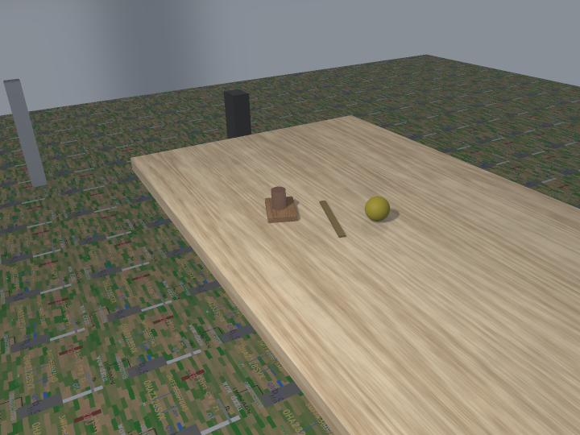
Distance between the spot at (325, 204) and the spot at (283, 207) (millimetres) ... 77 mm
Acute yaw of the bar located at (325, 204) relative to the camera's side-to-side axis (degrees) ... 79°
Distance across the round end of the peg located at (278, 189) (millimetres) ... 24 mm
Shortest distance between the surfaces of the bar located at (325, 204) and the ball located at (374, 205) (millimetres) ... 46 mm
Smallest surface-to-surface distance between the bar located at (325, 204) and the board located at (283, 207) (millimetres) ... 45 mm
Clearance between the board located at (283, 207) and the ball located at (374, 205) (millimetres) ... 107 mm
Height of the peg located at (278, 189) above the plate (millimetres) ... 32 mm
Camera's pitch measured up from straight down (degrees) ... 63°
